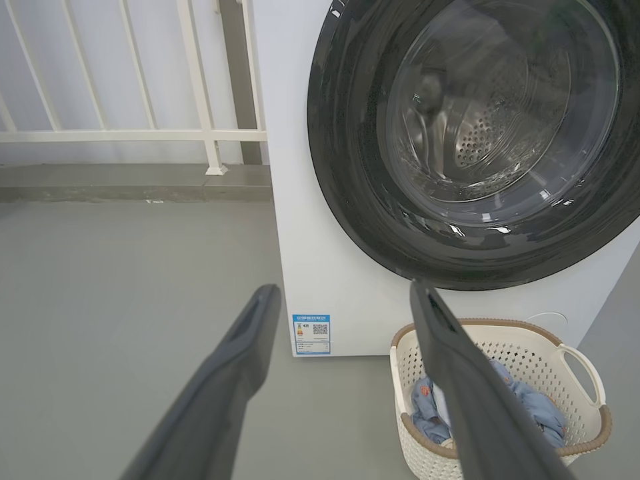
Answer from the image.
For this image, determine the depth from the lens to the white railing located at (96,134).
Roughly 122.4 cm.
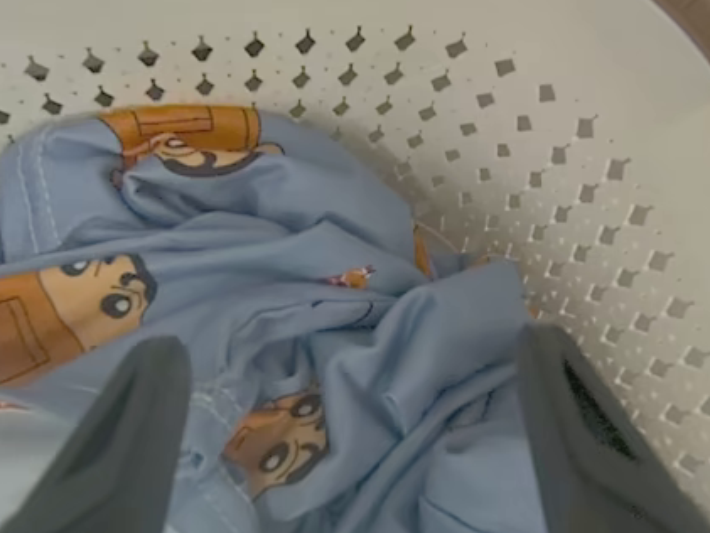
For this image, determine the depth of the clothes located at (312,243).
Roughly 19.9 cm.
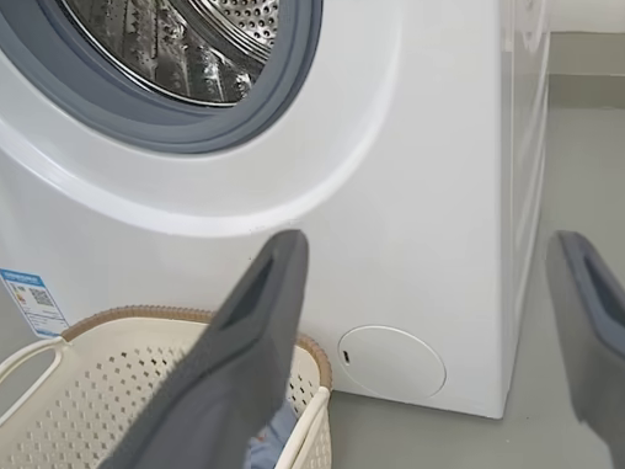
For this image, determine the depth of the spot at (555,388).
Roughly 60.5 cm.
